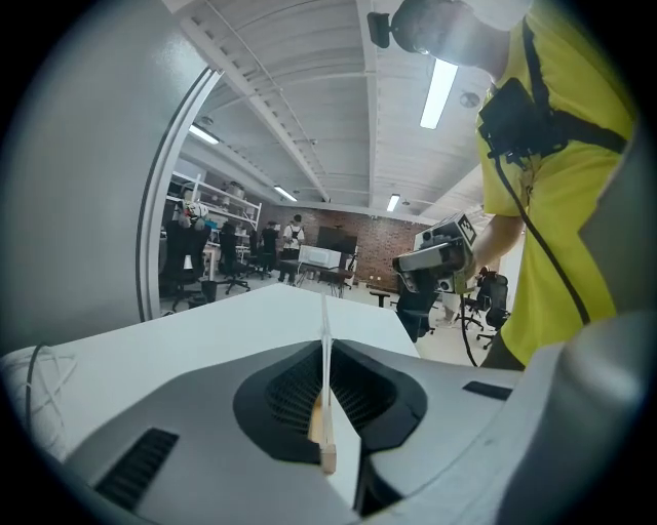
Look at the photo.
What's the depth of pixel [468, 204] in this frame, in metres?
It's roughly 3.390 metres from the lens.
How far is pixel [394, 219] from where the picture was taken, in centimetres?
About 515.9 centimetres from the camera.
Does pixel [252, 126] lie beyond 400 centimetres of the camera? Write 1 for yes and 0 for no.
0
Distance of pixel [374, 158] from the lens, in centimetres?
Roughly 256.6 centimetres from the viewpoint.
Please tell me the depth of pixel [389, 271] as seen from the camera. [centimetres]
Close to 518.8 centimetres.
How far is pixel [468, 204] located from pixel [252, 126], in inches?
It's about 220.2 inches.
